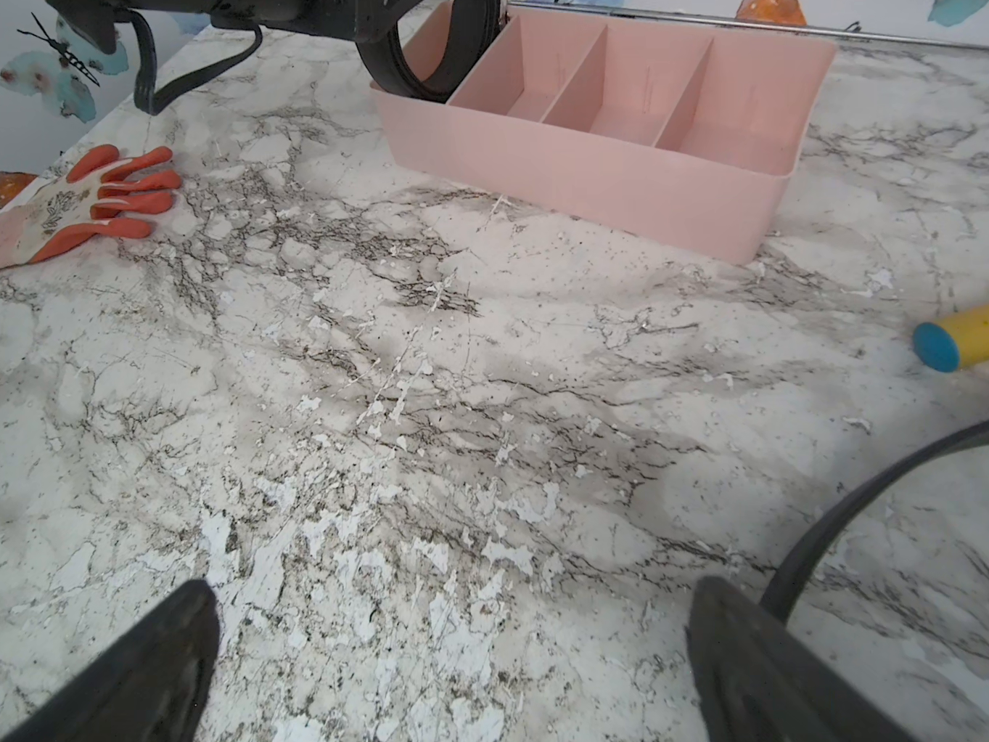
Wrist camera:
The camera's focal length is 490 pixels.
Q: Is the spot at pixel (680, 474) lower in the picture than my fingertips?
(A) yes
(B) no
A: (B)
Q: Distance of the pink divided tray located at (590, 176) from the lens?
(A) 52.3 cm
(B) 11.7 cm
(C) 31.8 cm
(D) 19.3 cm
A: (C)
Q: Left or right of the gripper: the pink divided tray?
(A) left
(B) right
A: (B)
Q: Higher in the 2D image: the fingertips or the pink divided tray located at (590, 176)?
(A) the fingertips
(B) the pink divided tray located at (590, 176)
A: (B)
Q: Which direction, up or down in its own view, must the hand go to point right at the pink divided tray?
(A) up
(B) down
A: (A)
